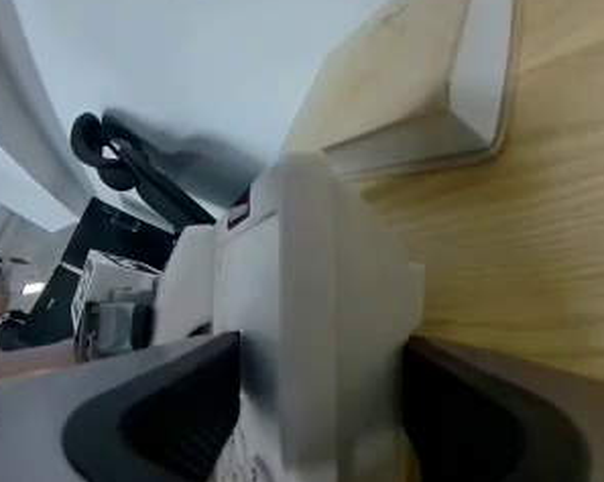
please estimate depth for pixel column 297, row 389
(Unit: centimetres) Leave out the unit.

7.5

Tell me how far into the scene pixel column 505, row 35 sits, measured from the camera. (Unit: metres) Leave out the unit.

0.122

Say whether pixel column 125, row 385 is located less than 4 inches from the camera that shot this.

yep

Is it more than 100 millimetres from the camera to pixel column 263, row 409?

nope

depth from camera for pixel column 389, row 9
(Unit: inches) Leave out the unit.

7.6

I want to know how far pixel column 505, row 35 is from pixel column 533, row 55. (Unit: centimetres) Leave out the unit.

2.0

